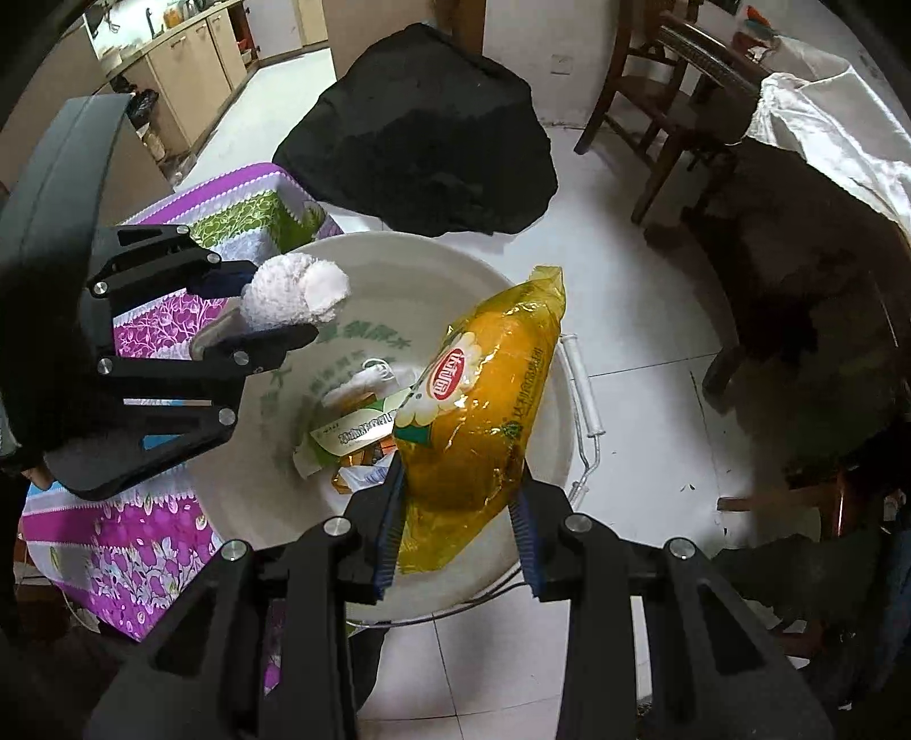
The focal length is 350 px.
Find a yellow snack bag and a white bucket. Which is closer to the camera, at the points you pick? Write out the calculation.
Yellow snack bag: at (463, 425), depth ≈ 9.8 cm
White bucket: at (413, 286), depth ≈ 26.2 cm
Compare the depths: 9.8 < 26.2
Answer: yellow snack bag
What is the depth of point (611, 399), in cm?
78.1
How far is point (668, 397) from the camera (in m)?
0.786
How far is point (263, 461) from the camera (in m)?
0.245
